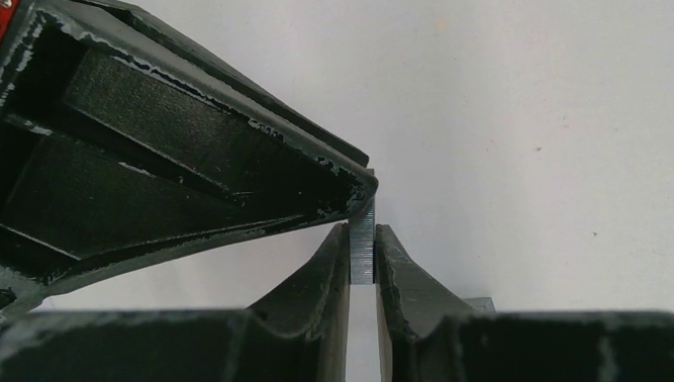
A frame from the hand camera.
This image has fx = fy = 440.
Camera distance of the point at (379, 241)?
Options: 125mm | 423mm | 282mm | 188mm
125mm
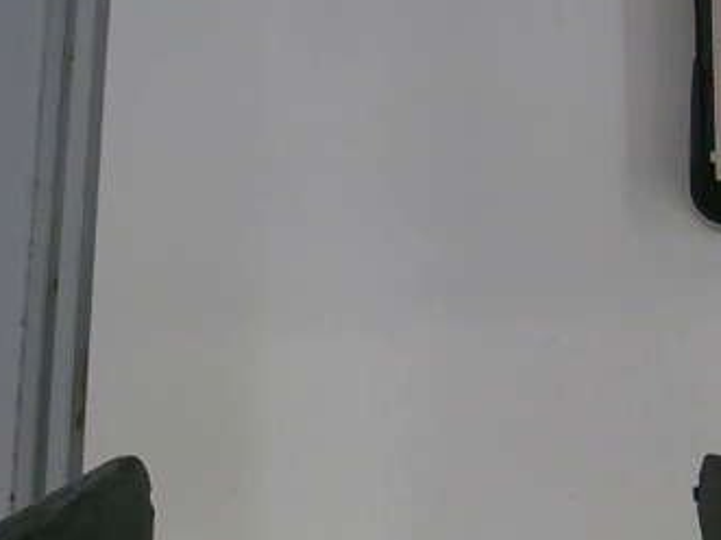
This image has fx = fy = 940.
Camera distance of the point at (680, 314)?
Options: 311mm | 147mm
311mm
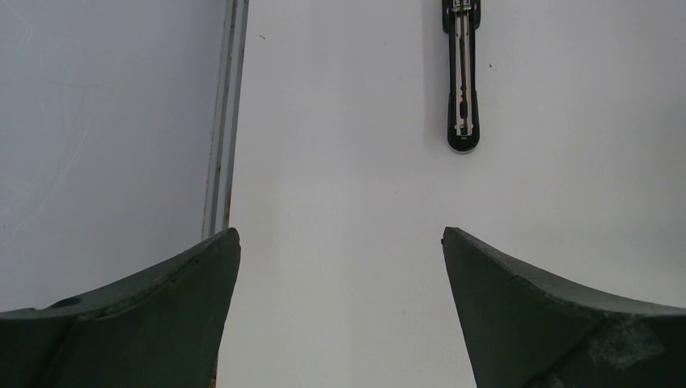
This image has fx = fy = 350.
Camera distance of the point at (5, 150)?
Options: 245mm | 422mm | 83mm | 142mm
245mm
